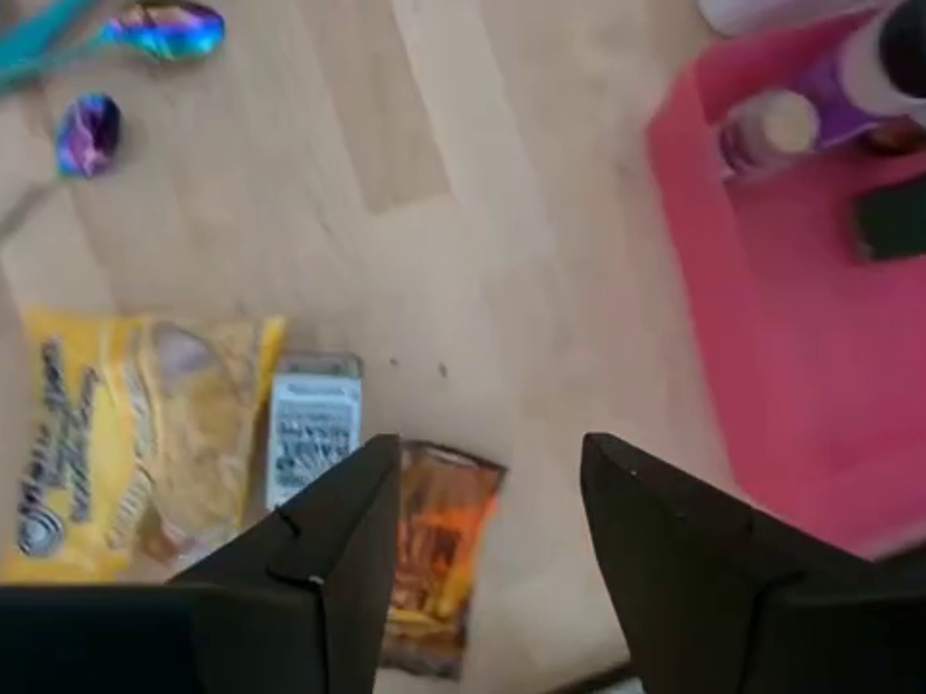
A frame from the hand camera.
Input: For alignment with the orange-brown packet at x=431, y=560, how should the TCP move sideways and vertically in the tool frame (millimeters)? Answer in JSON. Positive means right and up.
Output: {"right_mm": -10, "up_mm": -157}
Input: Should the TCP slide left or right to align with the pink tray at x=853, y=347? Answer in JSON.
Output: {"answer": "right"}
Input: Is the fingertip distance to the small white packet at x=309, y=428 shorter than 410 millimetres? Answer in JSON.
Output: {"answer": true}
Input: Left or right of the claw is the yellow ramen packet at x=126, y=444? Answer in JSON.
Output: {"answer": "left"}
